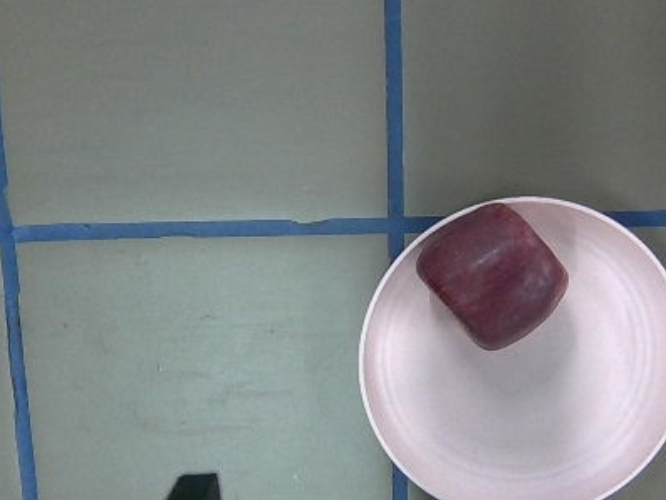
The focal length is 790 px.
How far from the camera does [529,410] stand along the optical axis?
1.563ft

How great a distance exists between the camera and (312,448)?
1.623 ft

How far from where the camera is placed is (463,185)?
1.544ft

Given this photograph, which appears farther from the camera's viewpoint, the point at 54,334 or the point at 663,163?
the point at 54,334

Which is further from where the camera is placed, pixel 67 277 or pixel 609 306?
pixel 67 277

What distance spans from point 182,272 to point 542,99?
0.24 meters

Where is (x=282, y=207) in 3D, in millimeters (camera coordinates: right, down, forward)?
(-30, -26, 481)

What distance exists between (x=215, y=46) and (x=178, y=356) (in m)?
0.19

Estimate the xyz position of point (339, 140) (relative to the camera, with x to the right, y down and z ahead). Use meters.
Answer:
(0.004, -0.065, 0.474)

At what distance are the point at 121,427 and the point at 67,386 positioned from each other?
0.04 metres

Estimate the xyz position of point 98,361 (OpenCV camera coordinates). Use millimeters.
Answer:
(-146, 70, 499)

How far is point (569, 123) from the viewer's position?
1.516 ft

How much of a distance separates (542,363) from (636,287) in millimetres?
73

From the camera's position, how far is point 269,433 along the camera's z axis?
1.627ft

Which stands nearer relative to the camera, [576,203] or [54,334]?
[576,203]

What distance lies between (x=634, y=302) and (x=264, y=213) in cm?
23.0

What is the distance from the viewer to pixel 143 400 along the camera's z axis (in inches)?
19.68

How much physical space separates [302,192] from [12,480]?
263 millimetres

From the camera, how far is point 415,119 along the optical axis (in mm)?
469

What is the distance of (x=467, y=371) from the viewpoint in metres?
0.48

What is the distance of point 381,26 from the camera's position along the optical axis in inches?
18.32
